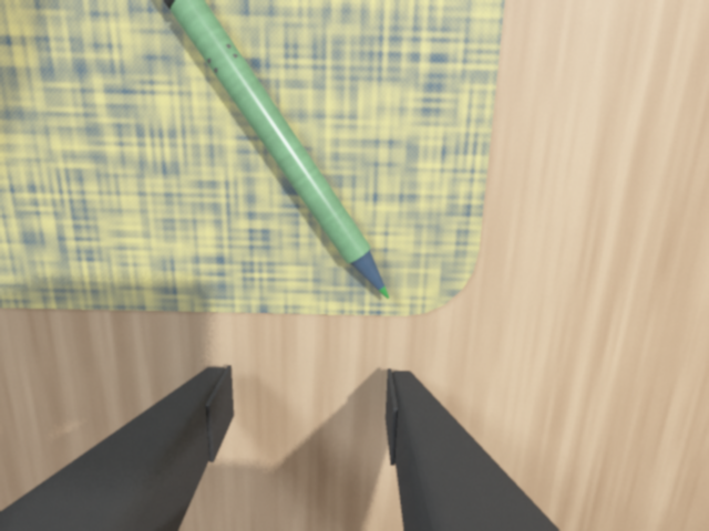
**How far is the pen at (275,134) away from the spot at pixel (212,503) (centimeters)? Answer in a sentence.**
The distance is about 10.8 cm.

**How long would a straight line from the spot at pixel (617,289) to the spot at pixel (98,230) be (centimeters)? Tell me briefly.**
About 13.0 cm, straight-line.

**At what distance from the camera does the spot at pixel (617,289) appear (centimeters)? Tell me briefly.**
Estimated at 11.6 cm.

